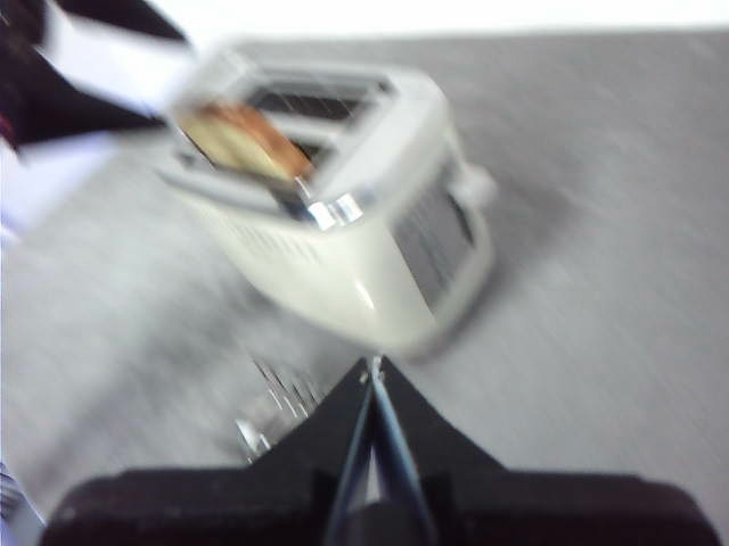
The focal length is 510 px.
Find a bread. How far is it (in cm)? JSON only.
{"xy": [231, 133], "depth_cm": 35.3}
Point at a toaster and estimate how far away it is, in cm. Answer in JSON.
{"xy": [376, 249], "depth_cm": 33.6}
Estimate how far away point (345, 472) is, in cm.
8.2
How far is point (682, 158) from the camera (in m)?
0.472
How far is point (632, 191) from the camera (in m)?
0.470
